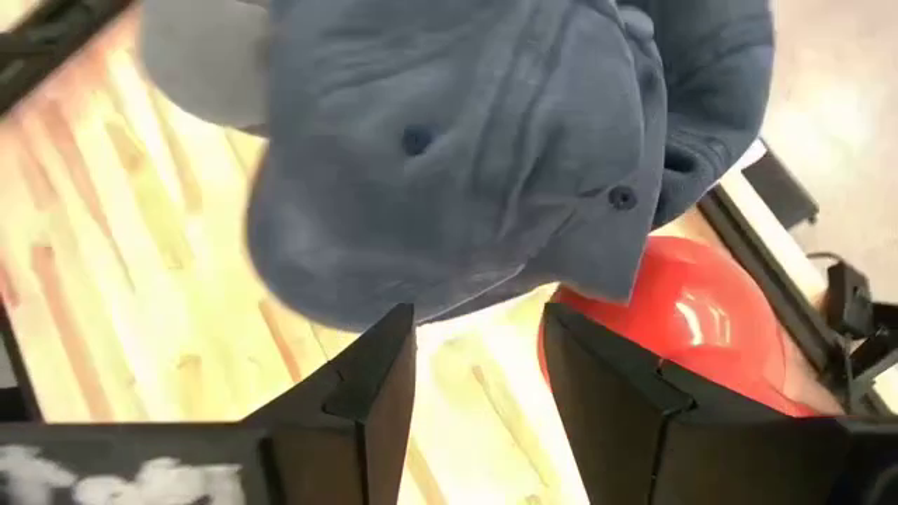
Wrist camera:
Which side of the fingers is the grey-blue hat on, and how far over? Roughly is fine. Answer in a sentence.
The horizontal offset in the image from the tool tip to the grey-blue hat is 24mm left.
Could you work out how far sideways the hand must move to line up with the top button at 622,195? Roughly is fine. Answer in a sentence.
I need to move sideways to line up with the top button at 622,195, and the move is 46mm right.
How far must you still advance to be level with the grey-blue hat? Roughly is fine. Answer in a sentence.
The forward distance from the fingertips along the tool axis to the grey-blue hat is 59mm.
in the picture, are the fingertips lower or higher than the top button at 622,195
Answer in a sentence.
In the picture, the fingertips appear lower than the top button at 622,195.
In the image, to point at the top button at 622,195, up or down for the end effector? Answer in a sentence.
In the gripper's camera frame, the direction toward the top button at 622,195 is up.
